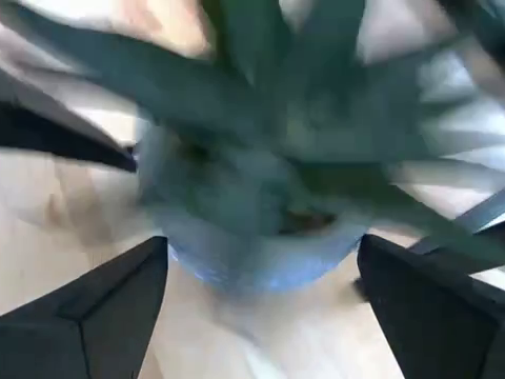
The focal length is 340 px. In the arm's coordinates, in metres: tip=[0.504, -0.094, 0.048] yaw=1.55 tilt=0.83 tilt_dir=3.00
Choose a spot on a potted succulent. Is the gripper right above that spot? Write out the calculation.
Potted succulent: at (289, 122)
Spot straight below the gripper: (267, 251)
Gap right in the picture ≈ 0.005 m
Gap up in the picture ≈ 0.037 m
Picture right, in the arm's axes = (cos(yaw), sin(yaw)) = (cos(1.55), sin(1.55)) = (0.021, 1.000)
Picture up, in the arm's axes = (-sin(yaw), cos(yaw)) = (-1.000, 0.021)
Move = gap right * picture right + gap up * picture up = 0.005 * (0.021, 1.000) + 0.037 * (-1.000, 0.021) = (-0.037, 0.006) m
New position = tip + move = (0.504, -0.094) + (-0.037, 0.006) = (0.467, -0.088) m
Distance to move = sqrt((-0.037)^2 + 0.006^2) = 0.037 m
Lined up (within 0.02 m)? 0.037 >= 0.02, so no
